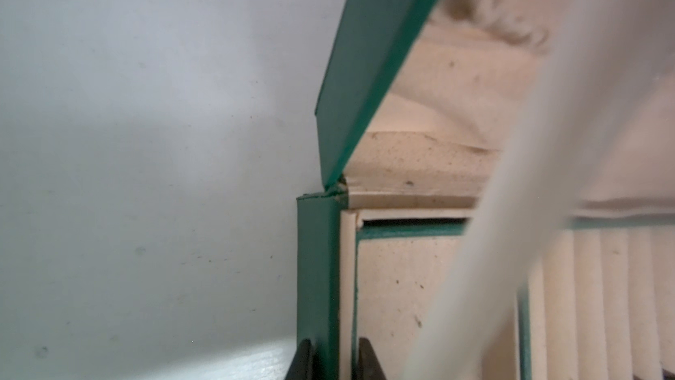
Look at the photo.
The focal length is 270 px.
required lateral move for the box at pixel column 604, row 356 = right
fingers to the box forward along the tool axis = 0.021 meters
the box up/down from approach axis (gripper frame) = 0.034 meters down
